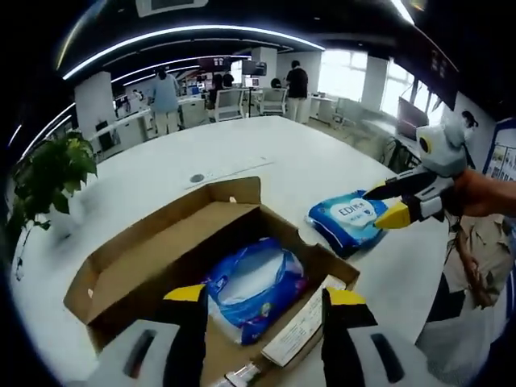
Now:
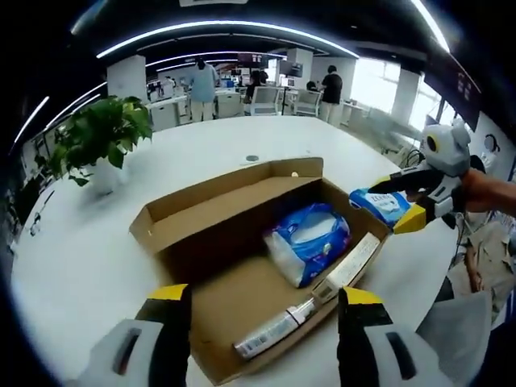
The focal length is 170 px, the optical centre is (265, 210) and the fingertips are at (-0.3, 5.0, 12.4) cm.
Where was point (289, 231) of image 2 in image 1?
[218, 287]
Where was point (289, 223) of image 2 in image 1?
[219, 275]
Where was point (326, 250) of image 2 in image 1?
[266, 311]
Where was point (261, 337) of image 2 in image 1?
out of view
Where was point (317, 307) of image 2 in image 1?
[262, 371]
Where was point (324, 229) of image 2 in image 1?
[265, 278]
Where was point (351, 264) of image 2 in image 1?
[298, 331]
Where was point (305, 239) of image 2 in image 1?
[237, 299]
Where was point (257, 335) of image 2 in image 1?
out of view
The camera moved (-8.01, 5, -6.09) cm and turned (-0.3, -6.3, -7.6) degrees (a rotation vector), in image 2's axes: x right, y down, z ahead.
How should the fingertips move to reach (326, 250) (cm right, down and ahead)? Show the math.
In image 1: (266, 311)
Lens distortion: too large to triangulate
Depth: about 21.8 cm
Right of the camera: about 8.4 cm
Down from the camera: about 5.5 cm
From the fingertips = (right, down, depth) - fingertips = (8.4, 5.5, 21.8) - (-0.3, 5.0, 12.4) = (8.7, 0.5, 9.4) cm
Would the fingertips close on that exact spot? no
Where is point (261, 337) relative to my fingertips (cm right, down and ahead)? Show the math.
In image 1: out of view, so can't triangulate
Depth: about 15.2 cm
Right of the camera: about -0.5 cm
Down from the camera: about 14.2 cm
From the fingertips = (right, down, depth) - fingertips = (-0.5, 14.2, 15.2) - (-0.3, 5.0, 12.4) = (-0.2, 9.2, 2.8) cm
Would the fingertips close on that exact spot? no
